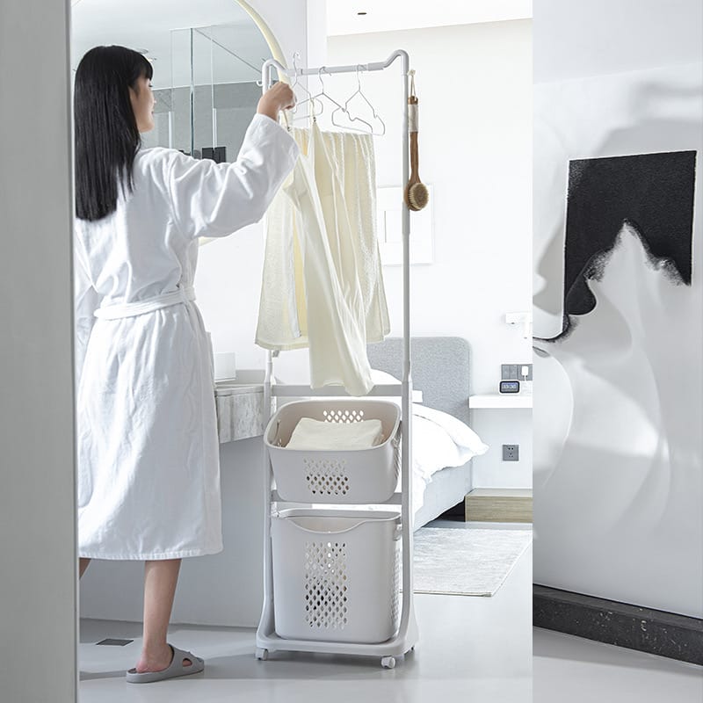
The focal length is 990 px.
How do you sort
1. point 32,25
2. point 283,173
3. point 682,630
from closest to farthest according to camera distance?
point 32,25
point 682,630
point 283,173

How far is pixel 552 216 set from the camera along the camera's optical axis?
1.61m

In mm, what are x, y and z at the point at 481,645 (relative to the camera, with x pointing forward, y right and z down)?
(2520, 333, 751)

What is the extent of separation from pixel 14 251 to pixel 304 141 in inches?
56.0

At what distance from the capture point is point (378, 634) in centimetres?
241

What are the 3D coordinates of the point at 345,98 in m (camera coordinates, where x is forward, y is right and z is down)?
(4.97, -0.03, -1.27)

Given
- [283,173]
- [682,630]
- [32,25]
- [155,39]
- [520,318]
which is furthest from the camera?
[520,318]

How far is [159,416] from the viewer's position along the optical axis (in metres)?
2.27

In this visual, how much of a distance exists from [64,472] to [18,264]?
29cm

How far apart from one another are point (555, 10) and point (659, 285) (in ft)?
1.57

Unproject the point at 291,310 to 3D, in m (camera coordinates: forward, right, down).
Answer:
(2.54, -0.16, -0.11)

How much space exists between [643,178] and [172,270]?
3.87ft

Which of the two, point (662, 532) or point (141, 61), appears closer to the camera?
point (662, 532)

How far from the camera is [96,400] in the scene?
2328 mm

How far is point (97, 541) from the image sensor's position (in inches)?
89.7

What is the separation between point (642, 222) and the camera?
1515 millimetres

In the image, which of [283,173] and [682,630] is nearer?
[682,630]

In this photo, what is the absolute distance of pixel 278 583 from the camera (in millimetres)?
2500

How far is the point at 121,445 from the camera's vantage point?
2.29 meters

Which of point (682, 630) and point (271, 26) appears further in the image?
point (271, 26)

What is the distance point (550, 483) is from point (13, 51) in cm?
102

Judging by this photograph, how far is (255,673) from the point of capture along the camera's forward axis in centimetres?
234

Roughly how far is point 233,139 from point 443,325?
223cm
